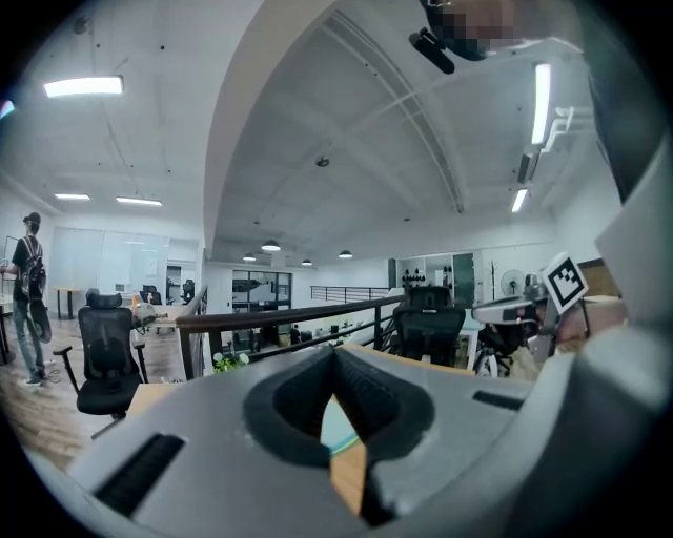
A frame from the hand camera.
shallower of the point at (378,179) and the point at (270,201) = the point at (378,179)
the point at (324,193) depth (from camera) = 3.9 meters
estimated depth of the point at (370,173) = 3.1 meters
the point at (452,154) ↔ the point at (270,201) distance = 4.4 meters
farther from camera (the point at (414,340) vs the point at (452,154)) = the point at (452,154)
depth to the point at (391,215) = 5.1 meters
